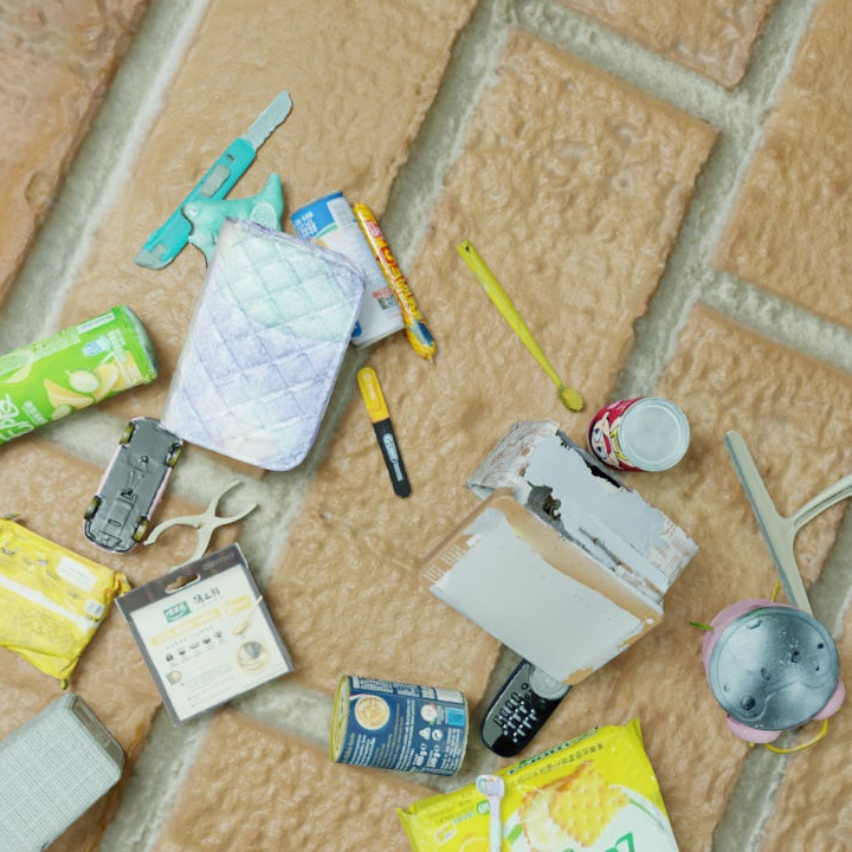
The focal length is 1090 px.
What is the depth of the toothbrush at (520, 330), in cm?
100.6
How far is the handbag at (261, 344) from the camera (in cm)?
92.2
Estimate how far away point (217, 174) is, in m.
0.961
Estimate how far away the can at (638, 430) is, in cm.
98.1
